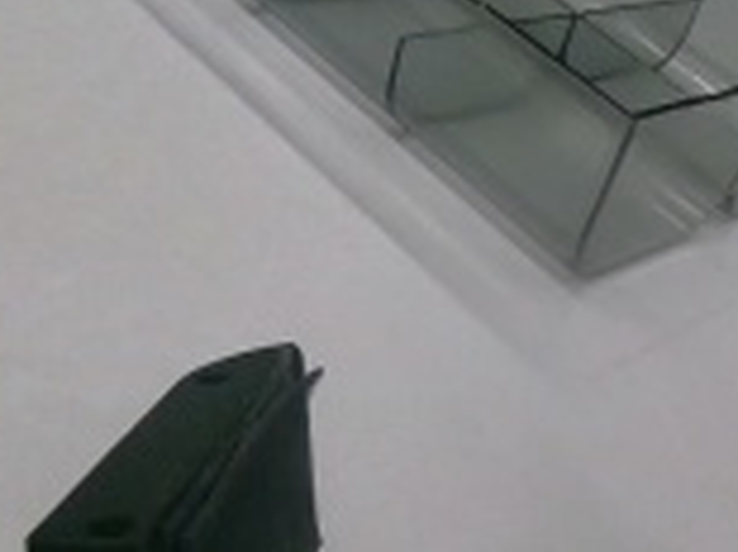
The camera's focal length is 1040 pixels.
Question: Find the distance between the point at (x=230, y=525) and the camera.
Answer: 8.0 cm, roughly.

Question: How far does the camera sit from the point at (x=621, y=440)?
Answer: Roughly 19.0 cm.

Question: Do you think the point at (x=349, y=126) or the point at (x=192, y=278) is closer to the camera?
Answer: That would be the point at (x=192, y=278).

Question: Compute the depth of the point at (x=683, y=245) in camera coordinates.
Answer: I'd say 24.7 cm.

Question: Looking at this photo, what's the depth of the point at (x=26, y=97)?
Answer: That's 23.3 cm.

